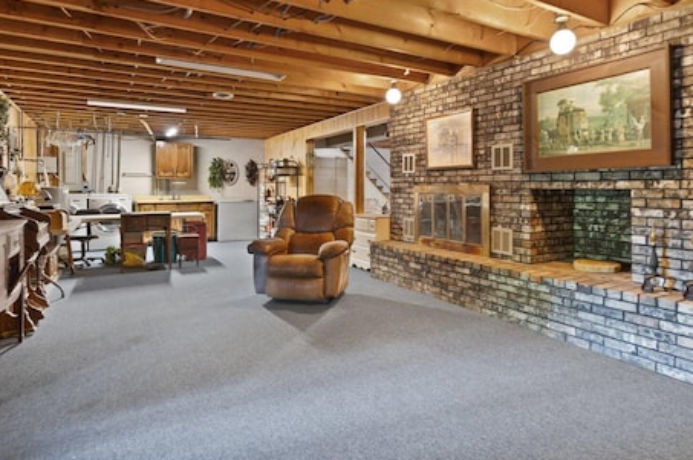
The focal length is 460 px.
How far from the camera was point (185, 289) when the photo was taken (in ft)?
18.5

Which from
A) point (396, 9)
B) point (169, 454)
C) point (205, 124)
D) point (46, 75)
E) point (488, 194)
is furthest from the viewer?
point (205, 124)

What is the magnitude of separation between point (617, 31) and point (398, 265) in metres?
3.36

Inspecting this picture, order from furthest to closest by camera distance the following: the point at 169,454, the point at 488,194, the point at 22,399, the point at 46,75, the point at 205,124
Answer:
the point at 205,124 → the point at 46,75 → the point at 488,194 → the point at 22,399 → the point at 169,454

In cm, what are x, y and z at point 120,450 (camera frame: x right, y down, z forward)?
(-103, 100, 227)

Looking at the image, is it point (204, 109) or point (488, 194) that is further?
point (204, 109)

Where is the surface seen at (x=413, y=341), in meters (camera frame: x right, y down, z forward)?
(0.53, 0.86, 3.67)

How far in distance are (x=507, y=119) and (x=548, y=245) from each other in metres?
1.27

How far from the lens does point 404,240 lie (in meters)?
6.05

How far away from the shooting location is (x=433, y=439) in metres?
2.28

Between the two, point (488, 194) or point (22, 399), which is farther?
point (488, 194)

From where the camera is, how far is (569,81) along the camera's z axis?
368 cm

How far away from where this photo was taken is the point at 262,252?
4981 millimetres

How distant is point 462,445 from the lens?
223cm

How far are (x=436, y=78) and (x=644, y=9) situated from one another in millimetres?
2419

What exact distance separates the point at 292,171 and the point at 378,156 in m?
1.94

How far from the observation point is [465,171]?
4948 mm

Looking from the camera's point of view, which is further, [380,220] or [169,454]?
[380,220]

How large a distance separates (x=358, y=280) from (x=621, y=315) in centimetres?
337

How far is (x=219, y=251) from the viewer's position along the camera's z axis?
29.8ft

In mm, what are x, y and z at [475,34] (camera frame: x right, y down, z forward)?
(1147, -1749, 3964)

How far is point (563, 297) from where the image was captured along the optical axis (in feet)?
11.9

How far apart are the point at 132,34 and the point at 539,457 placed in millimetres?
4125
